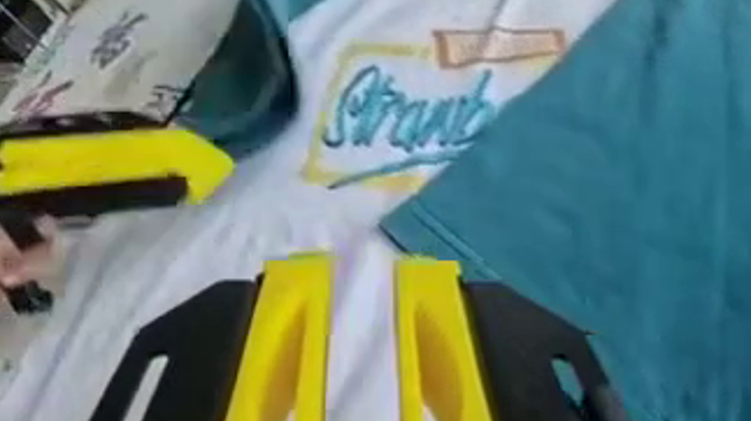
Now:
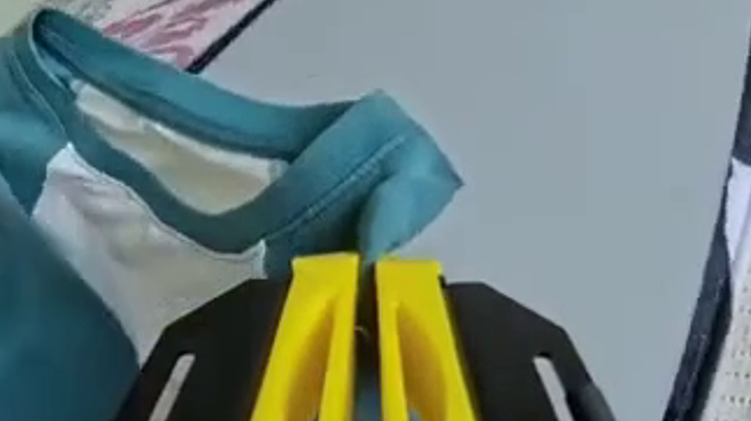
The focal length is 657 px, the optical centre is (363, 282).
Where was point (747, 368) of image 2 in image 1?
out of view
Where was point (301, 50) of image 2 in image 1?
out of view
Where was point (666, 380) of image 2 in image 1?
out of view
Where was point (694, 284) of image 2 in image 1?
out of view
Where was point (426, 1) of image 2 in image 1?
out of view
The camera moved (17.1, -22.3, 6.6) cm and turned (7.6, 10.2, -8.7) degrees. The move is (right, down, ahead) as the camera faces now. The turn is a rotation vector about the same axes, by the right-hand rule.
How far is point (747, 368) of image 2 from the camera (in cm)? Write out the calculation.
In image 1: out of view, so can't triangulate
Depth: about 42.7 cm
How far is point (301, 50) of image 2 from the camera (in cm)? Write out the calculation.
In image 1: out of view, so can't triangulate
Depth: about 81.8 cm
